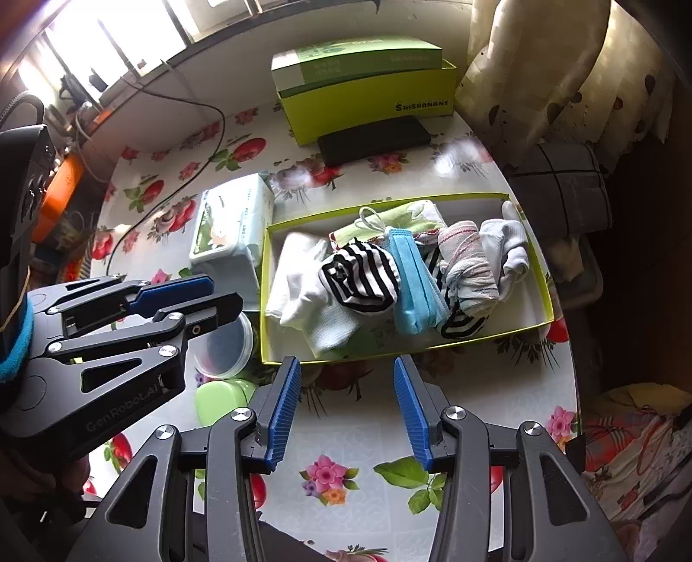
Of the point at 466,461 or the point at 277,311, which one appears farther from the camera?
the point at 277,311

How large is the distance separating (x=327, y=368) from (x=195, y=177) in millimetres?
422

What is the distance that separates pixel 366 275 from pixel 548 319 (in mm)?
185

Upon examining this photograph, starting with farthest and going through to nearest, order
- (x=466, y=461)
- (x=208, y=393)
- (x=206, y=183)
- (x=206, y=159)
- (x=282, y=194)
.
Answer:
(x=206, y=159), (x=206, y=183), (x=282, y=194), (x=208, y=393), (x=466, y=461)

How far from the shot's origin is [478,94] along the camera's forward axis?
0.994 feet

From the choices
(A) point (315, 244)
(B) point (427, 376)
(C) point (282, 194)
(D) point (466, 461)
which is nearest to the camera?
(D) point (466, 461)

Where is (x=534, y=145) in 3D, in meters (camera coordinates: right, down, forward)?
(0.334, -0.262, 0.327)

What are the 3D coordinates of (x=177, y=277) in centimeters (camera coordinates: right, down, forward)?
(-24.5, -2.4, 33.1)

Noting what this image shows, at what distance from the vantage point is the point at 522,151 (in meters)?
0.346

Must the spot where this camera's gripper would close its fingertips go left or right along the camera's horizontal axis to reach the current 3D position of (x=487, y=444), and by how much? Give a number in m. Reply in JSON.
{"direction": "right", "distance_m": 0.041}

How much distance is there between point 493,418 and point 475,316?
0.105 metres

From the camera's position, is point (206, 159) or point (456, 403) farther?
point (206, 159)

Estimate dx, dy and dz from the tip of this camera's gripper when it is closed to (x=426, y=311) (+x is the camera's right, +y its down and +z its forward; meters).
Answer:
(0.059, -0.023, 0.064)

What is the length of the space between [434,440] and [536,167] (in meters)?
0.645

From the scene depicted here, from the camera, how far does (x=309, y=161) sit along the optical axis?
36.0 centimetres

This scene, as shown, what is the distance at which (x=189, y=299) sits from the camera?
0.485 ft

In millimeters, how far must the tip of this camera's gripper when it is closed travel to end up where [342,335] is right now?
80

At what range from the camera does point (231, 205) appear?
26.6 cm

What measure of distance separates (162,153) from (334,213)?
54.5 centimetres

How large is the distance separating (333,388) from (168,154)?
641mm

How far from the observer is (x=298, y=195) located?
0.337m

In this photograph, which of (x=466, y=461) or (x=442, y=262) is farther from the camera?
(x=442, y=262)

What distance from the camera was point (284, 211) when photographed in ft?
1.085

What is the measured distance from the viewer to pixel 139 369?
6.7 cm

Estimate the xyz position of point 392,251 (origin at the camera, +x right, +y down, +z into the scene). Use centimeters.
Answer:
(3.7, -3.4, 20.7)

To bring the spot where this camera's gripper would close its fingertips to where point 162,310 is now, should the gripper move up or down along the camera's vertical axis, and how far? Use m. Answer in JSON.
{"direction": "up", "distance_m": 0.029}

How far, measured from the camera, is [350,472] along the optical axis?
0.702ft
